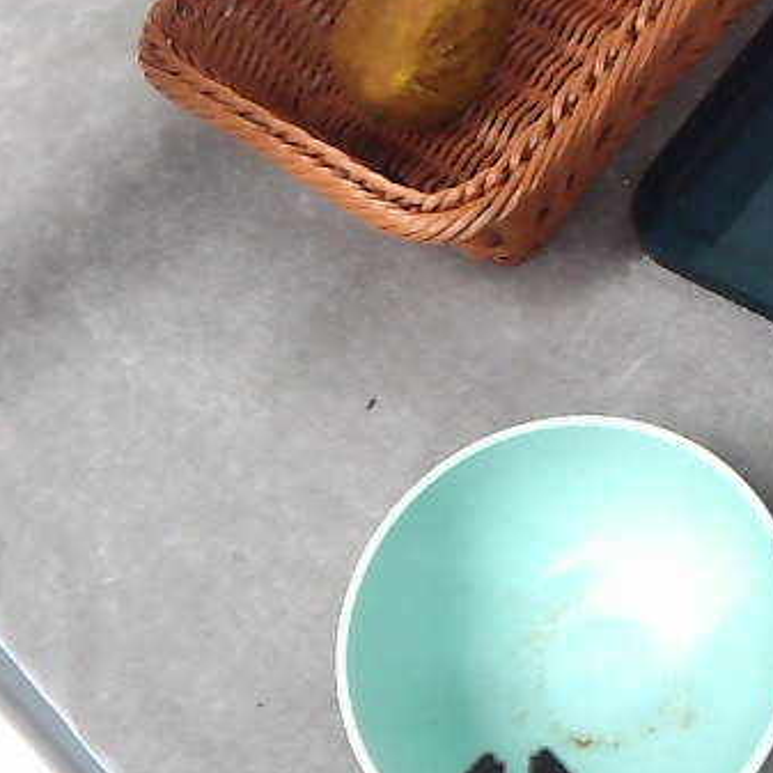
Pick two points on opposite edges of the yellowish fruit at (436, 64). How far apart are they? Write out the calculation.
Actual size ~ 6.1 cm
Opposite edges: (331, 64), (496, 64)
Size in pixels = 496 - 331 = 165 px
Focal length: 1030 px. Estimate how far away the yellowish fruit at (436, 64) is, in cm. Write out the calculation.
Depth = focal length * actual size / size in pixels = 1030 * 6.1 / 165 = 38.1 cm
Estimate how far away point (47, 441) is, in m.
0.413
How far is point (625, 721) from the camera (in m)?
0.301
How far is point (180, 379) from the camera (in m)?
0.404
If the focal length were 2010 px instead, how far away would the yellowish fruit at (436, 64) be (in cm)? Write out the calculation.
Depth = focal length * actual size / size in pixels = 2010 * 6.1 / 165 = 74.3 cm
